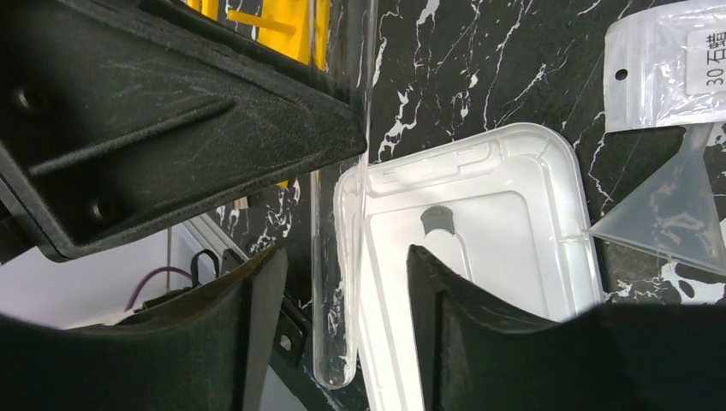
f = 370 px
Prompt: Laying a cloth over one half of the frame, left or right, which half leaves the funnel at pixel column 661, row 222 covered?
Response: right

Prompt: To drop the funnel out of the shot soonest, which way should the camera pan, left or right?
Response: left

